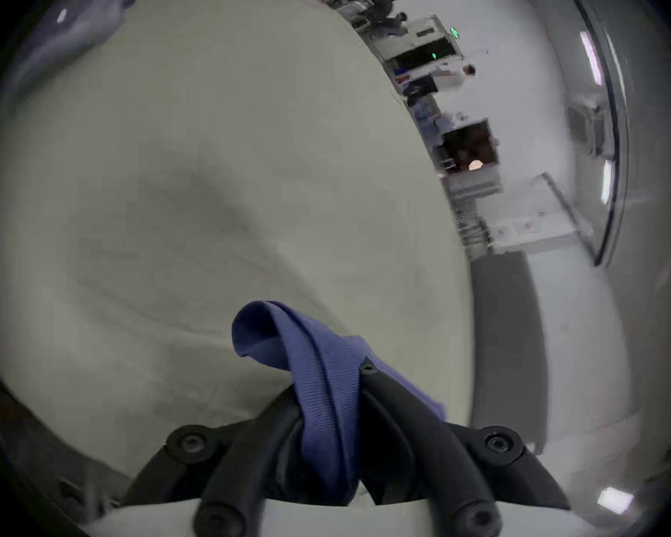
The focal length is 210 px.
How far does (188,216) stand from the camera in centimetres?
14.6

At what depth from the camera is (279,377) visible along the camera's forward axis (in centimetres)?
16.2

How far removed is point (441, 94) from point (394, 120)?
6.22 metres

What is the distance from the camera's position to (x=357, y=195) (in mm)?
341

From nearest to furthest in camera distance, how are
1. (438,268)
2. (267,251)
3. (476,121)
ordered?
(267,251), (438,268), (476,121)

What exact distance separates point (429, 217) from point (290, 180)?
59.7 cm

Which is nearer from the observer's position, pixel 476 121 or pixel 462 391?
pixel 462 391

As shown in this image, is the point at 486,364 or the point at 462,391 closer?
the point at 462,391

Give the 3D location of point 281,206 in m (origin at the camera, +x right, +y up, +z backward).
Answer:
(-0.058, 0.066, -0.221)

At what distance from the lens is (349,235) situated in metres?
0.30

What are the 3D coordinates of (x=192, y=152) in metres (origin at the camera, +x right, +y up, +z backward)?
(-0.132, 0.104, -0.149)

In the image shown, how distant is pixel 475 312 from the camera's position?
123.7cm

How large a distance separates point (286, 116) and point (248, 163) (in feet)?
0.38

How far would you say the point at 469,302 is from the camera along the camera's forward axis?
109.6 cm

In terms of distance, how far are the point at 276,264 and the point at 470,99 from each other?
7178 mm

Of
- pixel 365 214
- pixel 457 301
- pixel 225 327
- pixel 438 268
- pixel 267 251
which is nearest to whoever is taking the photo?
pixel 225 327

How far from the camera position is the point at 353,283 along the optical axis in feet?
0.95

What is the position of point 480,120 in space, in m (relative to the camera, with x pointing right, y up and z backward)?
(4.237, 4.325, -4.310)

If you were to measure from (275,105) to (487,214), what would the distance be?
874.7cm

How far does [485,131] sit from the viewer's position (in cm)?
464.5

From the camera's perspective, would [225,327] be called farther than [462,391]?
No

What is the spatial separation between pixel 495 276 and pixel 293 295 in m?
1.62

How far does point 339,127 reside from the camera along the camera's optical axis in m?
0.34
